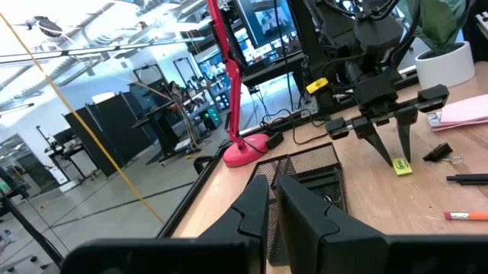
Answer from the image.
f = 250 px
Q: If air were blown at the black binder clip at [438, 155] from the outside inward toward the photo's middle, which way would the black binder clip at [438, 155] be pushed, left or right?
A: left
Q: In a top-to-bottom list of what's in the photo, would the black binder clip at [438, 155] be placed after the orange pencil at [461, 216]?
A: no
Q: Would it be wrong to say the black binder clip at [438, 155] is in the left half of the picture?
A: yes
